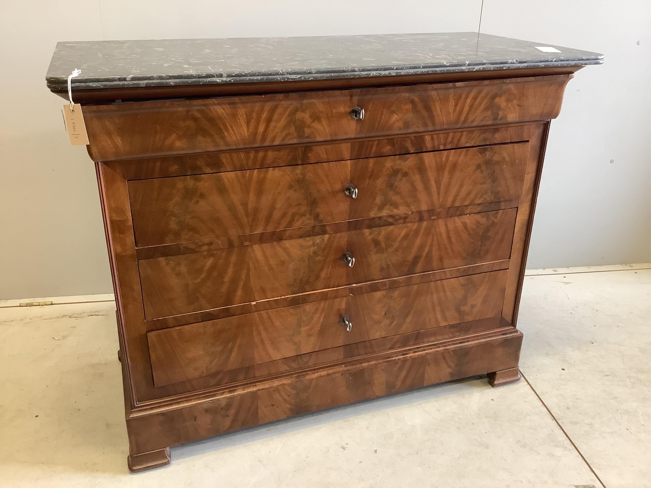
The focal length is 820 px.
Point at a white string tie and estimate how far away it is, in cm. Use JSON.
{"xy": [70, 88], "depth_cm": 157.1}
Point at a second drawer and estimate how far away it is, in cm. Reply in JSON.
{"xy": [320, 191], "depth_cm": 186.6}
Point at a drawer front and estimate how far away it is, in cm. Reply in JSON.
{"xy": [312, 118], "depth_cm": 177.3}
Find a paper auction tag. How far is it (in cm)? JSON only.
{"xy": [75, 124], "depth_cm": 162.0}
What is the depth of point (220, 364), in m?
1.946
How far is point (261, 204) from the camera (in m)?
1.831
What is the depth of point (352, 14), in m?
2.392
